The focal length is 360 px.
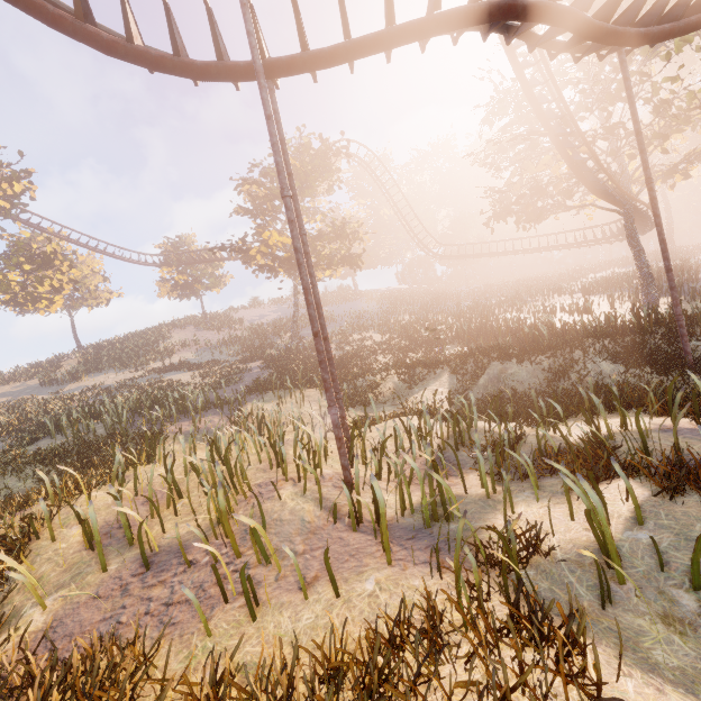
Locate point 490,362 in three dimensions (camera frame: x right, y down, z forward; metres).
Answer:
(5.49, 0.47, 14.09)

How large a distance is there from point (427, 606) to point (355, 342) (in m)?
25.1

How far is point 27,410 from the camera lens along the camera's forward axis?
20.3 m

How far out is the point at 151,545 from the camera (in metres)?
5.86

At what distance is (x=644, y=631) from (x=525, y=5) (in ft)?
33.6

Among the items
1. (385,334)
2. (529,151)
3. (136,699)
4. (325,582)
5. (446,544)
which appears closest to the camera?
(136,699)

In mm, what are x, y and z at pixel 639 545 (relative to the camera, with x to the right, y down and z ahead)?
(3185, 2147, 3945)

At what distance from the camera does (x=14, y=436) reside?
17.2m

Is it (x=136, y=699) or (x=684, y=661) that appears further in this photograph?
(x=136, y=699)

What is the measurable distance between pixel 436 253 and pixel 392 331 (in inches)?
776

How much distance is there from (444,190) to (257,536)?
8424cm

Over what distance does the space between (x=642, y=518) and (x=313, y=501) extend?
14.6 feet

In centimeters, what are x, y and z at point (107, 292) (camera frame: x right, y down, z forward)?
(-2889, -686, 4280)

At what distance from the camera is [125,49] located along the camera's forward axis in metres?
7.17

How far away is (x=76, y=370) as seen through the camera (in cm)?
3461

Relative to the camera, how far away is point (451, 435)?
9076 mm

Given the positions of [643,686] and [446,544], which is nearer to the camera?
[643,686]

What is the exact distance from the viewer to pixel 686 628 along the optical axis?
307cm

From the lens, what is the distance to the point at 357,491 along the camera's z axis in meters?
5.59

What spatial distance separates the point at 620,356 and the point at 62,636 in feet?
46.8

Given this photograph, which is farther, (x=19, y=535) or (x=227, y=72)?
(x=227, y=72)

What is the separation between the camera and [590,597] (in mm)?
3499

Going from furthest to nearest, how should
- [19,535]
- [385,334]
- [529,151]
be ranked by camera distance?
[385,334]
[529,151]
[19,535]
